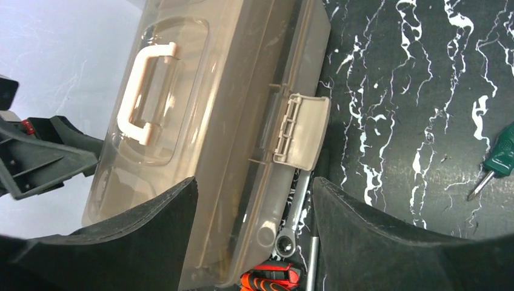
the wrench lateral side ... Right.
the handle at (136, 133) left-right relation to gripper ... Left.
fingertips to the wrench along approach axis ... 7 cm.
